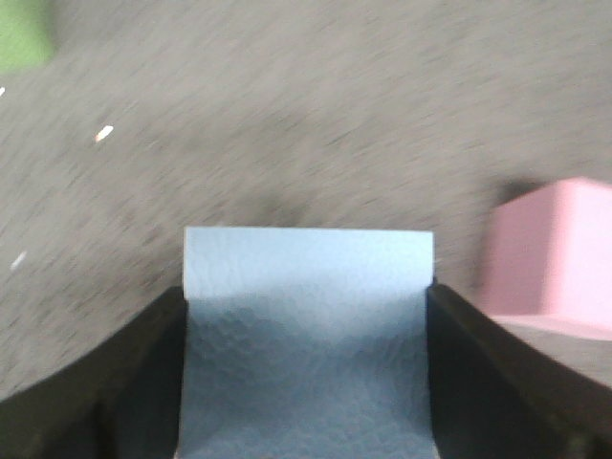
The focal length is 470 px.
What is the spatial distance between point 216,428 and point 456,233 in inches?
7.43

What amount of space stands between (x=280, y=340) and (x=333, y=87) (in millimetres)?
197

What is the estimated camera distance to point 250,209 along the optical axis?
25.3cm

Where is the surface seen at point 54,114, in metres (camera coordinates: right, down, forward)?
(-0.136, -0.050, 0.254)

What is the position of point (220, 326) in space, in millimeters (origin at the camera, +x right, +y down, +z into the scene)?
(-19, 27, 106)

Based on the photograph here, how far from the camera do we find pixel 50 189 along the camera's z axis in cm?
24.4

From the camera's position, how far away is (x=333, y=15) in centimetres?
28.5

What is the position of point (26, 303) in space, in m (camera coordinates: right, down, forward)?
(-0.137, 0.046, 0.230)

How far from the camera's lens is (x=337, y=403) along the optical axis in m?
0.105

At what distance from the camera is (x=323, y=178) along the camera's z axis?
261 millimetres

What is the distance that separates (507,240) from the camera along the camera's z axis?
0.230 metres

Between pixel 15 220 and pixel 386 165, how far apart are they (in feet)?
0.645

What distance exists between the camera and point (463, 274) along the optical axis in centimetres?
25.2

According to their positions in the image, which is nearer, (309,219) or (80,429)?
(80,429)

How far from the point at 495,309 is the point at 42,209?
0.748ft

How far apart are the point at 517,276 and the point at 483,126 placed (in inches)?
4.01

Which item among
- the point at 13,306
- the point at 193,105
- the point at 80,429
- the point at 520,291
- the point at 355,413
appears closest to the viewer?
the point at 80,429

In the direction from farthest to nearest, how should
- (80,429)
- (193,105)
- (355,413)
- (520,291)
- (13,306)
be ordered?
(193,105), (13,306), (520,291), (355,413), (80,429)

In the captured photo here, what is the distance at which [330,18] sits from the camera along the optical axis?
28.4cm

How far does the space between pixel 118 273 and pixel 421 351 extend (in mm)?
178

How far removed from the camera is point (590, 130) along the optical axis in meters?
0.281

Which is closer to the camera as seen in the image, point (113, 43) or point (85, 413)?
point (85, 413)

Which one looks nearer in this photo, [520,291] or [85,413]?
[85,413]
